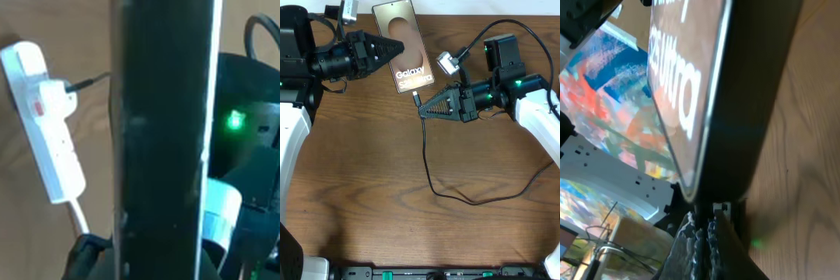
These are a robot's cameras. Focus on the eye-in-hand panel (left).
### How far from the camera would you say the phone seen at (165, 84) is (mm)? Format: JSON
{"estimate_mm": 54}

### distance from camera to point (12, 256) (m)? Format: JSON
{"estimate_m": 0.543}

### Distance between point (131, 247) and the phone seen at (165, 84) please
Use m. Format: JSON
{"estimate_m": 0.022}

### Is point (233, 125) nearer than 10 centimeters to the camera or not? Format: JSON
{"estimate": false}

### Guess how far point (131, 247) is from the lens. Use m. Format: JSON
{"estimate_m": 0.063}

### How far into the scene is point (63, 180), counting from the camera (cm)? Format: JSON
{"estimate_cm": 62.2}

